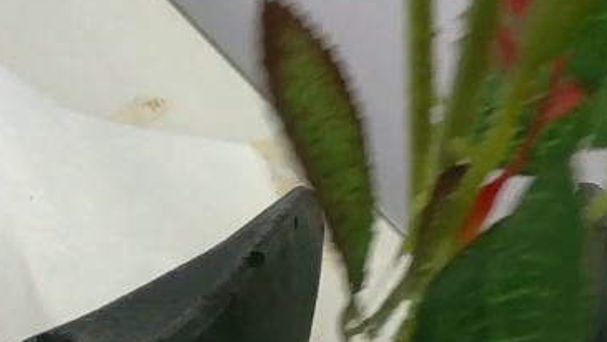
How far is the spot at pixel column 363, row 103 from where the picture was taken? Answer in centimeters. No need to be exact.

74 cm from the camera.

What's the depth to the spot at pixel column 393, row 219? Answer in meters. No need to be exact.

Roughly 0.71 m.

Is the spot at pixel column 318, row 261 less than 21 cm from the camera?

Yep

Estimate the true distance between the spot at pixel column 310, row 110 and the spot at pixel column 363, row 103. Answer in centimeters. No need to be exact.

Best guess: 67 cm.

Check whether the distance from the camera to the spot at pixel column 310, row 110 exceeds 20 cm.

Nope

